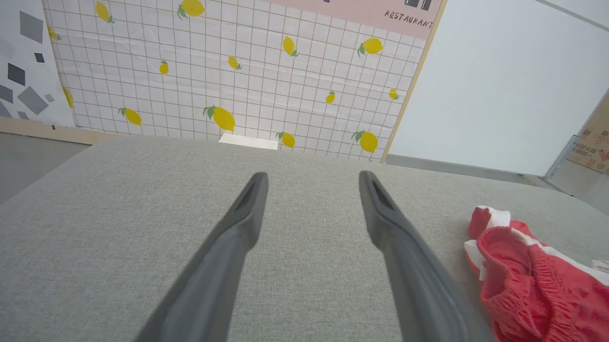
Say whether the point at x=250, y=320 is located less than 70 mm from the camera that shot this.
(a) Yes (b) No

b

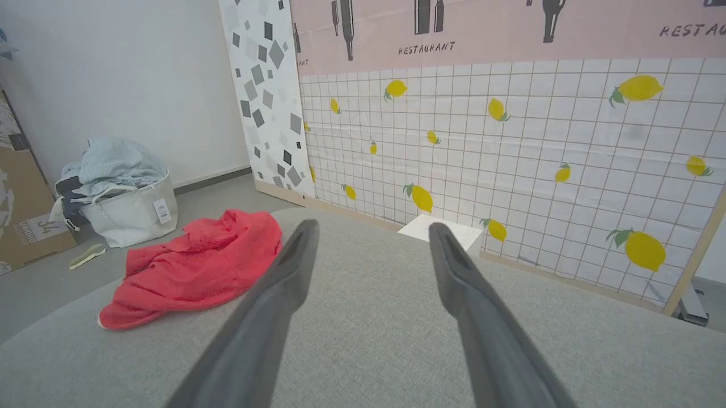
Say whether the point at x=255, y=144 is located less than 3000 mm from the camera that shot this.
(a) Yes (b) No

a

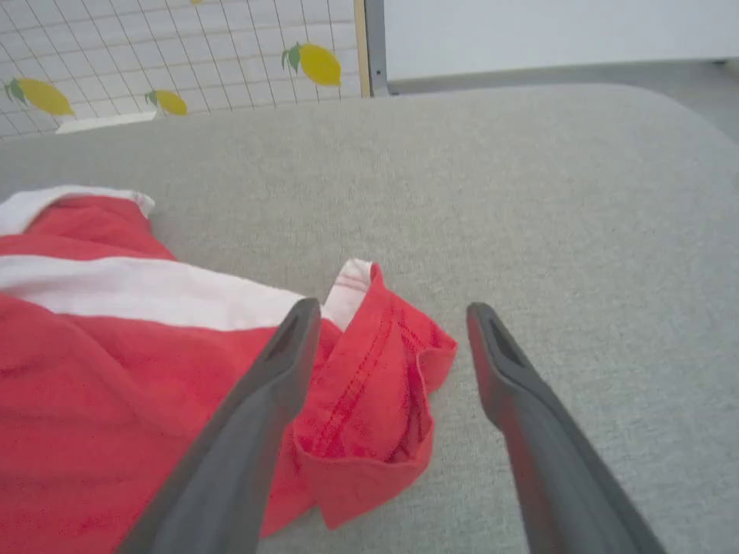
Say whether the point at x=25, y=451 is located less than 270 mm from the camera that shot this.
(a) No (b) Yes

b

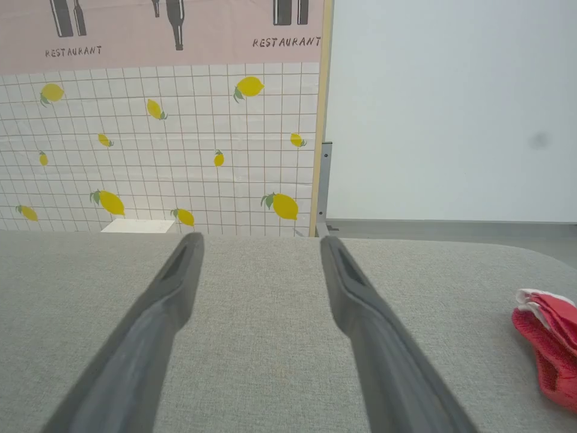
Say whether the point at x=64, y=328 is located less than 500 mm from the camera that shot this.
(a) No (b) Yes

b

